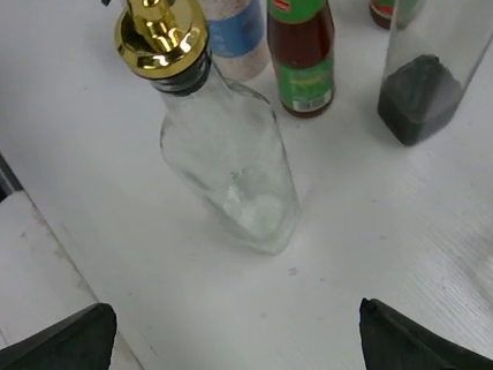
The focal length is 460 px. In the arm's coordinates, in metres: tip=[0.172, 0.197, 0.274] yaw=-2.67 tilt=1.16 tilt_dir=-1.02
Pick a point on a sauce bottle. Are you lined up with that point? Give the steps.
Sauce bottle: pixel (300, 16)
Where the gripper would land, going straight down: (298, 355)
Error right in the image ≈ 0.021 m
Error up in the image ≈ 0.216 m
Image right, in the arm's axes = (cos(yaw), sin(yaw)) = (cos(-2.67), sin(-2.67)) = (-0.891, -0.454)
Image up, in the arm's axes = (-sin(yaw), cos(yaw)) = (0.454, -0.891)
Move = error right × image right + error up × image up = 0.021 × (-0.891, -0.454) + 0.216 × (0.454, -0.891) = (0.079, -0.202) m
Goal = tip + move = (0.172, 0.197) + (0.079, -0.202) = (0.251, -0.005) m
Distance to move = √(0.079² + (-0.202)²) = 0.217 m
Lined up (within 0.02 m)? 0.217 ≥ 0.02, so no
